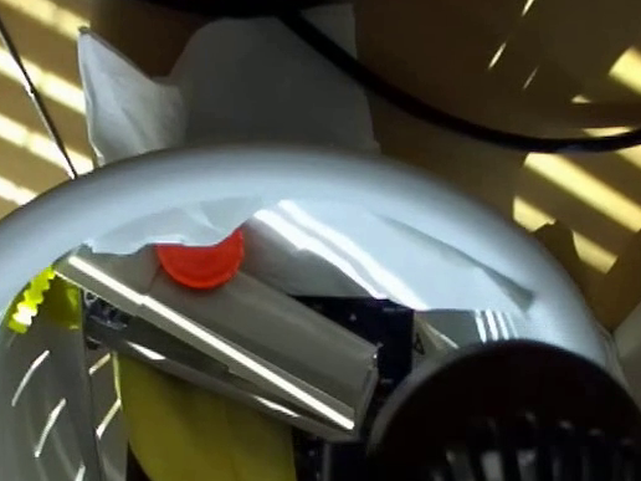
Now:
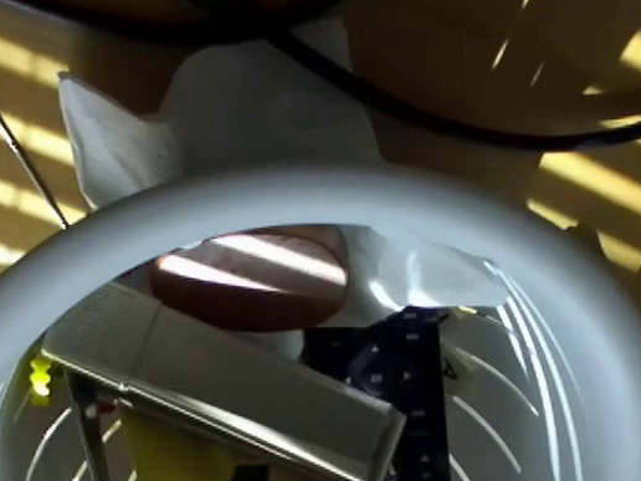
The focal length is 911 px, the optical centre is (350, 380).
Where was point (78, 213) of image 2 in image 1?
[86, 161]
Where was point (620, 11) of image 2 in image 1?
[613, 28]
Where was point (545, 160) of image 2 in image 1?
[530, 160]
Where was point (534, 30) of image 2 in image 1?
[532, 37]
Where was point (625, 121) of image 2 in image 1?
[608, 131]
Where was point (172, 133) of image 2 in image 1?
[180, 97]
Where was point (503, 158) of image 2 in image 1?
[490, 153]
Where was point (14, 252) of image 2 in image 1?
[22, 192]
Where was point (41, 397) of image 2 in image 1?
[34, 329]
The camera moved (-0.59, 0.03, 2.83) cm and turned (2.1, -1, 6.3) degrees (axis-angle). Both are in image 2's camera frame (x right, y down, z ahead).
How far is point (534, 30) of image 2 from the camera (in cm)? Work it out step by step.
Same point in image 1: (532, 37)
Lens distortion: small
Without the rotation = (532, 37) rotated by (-2.1, 1, -6.3) degrees = (509, 55)
Parallax in x = 509 - 534 = -25 px
Pixels from centre = 509 - 350 = 159 px
Depth = (focal length * move right - pixels from centre * move ahead) / parallax = (911 * (-0.59) - 159 * 2.83) / (-25) = (-537.49 - 449.97) / (-25) = -987.46 / (-25) = 39.5 cm
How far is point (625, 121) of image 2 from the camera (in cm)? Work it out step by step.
Same point in image 1: (608, 131)
Lens distortion: small
Without the rotation = (608, 131) rotated by (-2.1, 1, -6.3) degrees = (596, 138)
Parallax in x = 596 - 625 = -29 px
Pixels from centre = 596 - 350 = 246 px
Depth = (focal length * move right - pixels from centre * move ahead) / parallax = (911 * (-0.59) - 246 * 2.83) / (-29) = (-537.49 - 696.18) / (-29) = -1233.67 / (-29) = 42.5 cm
